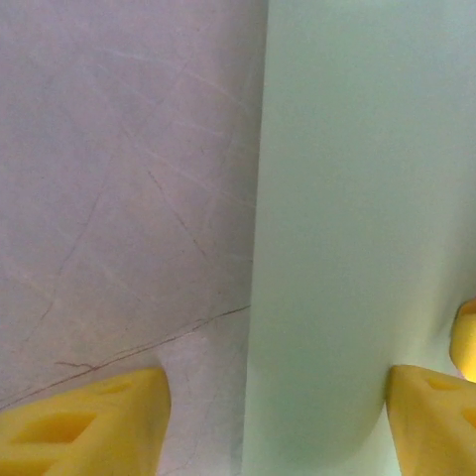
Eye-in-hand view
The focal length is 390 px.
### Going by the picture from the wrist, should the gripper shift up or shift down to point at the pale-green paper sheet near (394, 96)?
up

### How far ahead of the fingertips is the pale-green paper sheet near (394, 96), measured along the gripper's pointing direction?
roughly 29 millimeters

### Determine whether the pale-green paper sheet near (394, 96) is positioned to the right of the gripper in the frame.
yes

